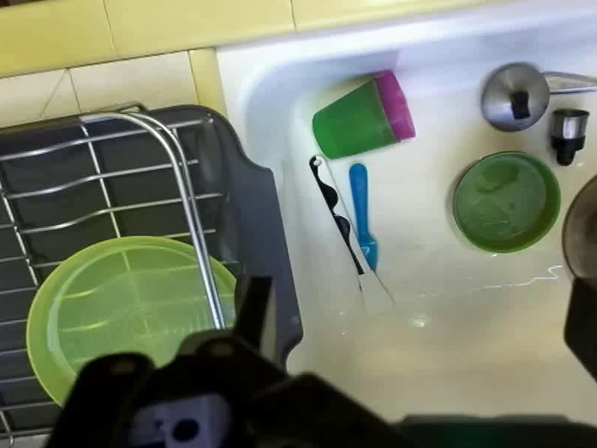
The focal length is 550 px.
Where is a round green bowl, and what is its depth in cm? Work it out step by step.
Location: (506, 202)
Opposite edges: (452, 202), (560, 202)
Apparent size = 560 - 452 = 108 px
Actual size ~ 12.8 cm
Distance from the camera = focal length * actual size / apparent size = 550 * 12.8 / 108 = 65.2 cm
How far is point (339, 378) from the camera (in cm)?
78.6
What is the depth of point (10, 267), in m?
0.569
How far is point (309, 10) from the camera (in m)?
0.513
